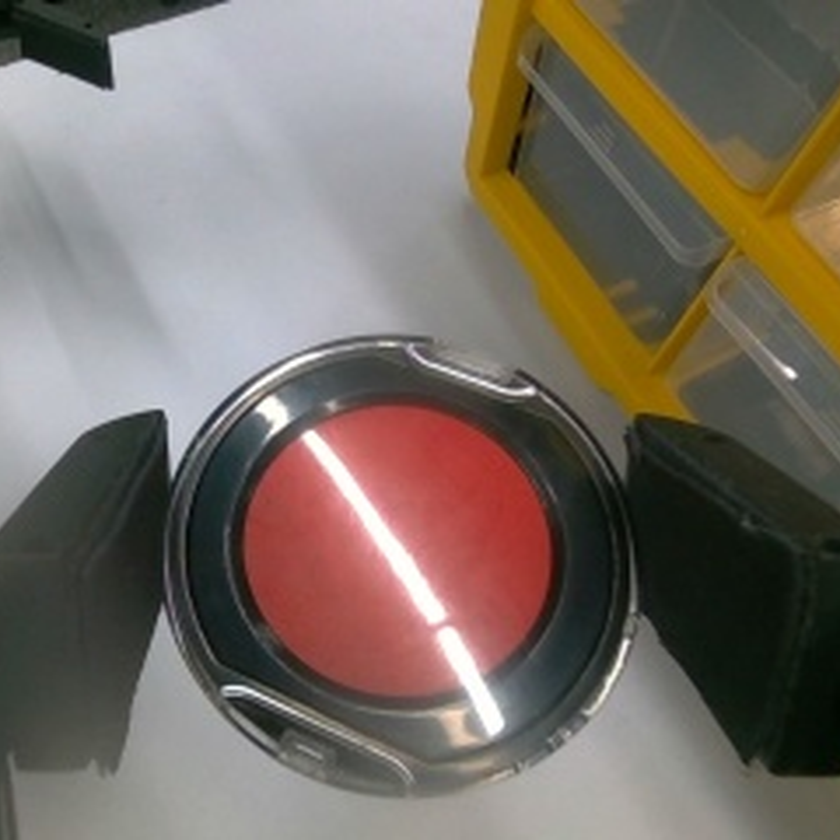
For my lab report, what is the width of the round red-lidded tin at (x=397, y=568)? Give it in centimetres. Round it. 5 centimetres
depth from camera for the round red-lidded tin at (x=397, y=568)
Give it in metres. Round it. 0.08 metres
